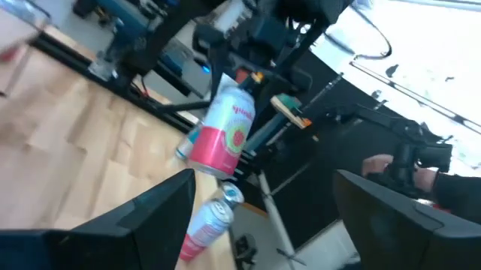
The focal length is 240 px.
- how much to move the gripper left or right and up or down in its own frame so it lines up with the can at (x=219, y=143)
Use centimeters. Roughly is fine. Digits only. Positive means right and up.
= -4, -6
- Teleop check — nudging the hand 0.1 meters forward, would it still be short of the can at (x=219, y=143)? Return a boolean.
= true
